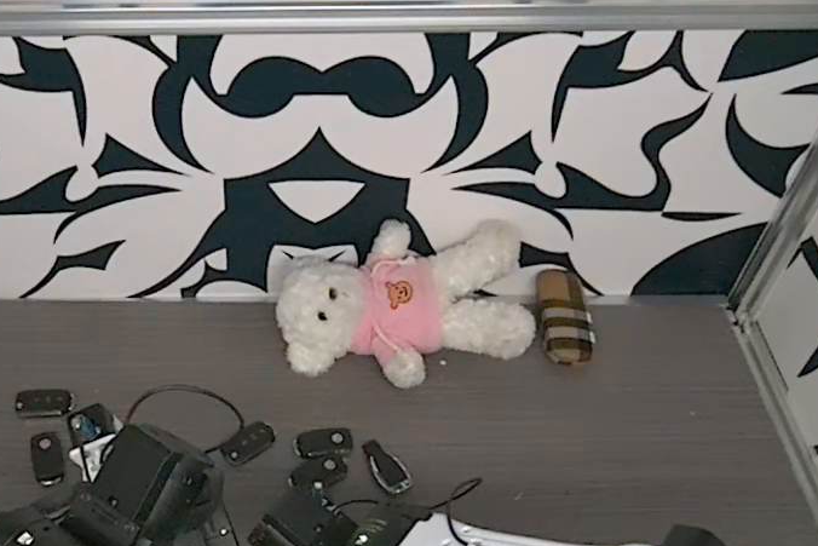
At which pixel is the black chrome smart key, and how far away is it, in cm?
(386, 466), 105.1 cm
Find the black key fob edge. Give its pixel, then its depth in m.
(310, 444), 1.059 m
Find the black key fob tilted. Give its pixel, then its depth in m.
(245, 443), 1.063 m
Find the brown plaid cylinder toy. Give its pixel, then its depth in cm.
(568, 328), 115.0 cm
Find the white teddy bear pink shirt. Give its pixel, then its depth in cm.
(402, 306), 111.4 cm
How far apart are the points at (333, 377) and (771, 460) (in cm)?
53.4
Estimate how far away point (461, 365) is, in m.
1.148
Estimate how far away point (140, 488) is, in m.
0.565
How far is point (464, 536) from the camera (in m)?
0.626
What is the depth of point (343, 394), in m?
1.147
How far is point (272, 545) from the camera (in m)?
0.741
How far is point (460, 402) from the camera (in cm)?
112.9
